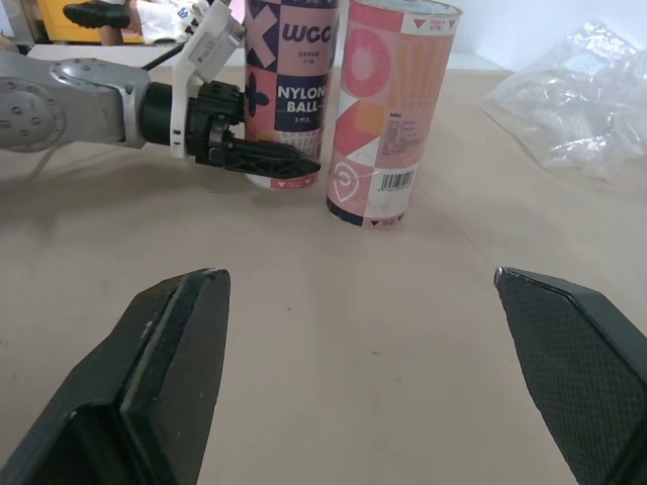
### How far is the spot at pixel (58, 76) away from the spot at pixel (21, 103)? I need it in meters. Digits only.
0.030

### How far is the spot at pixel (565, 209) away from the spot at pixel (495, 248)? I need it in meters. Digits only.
0.107

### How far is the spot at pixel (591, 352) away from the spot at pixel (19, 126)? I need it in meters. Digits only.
0.326

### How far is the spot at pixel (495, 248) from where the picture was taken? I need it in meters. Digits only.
0.276

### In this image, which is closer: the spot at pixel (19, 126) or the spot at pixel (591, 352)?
spot at pixel (591, 352)

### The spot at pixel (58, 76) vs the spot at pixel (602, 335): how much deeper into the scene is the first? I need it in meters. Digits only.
0.195

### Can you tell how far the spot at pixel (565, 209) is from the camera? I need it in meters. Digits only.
0.332

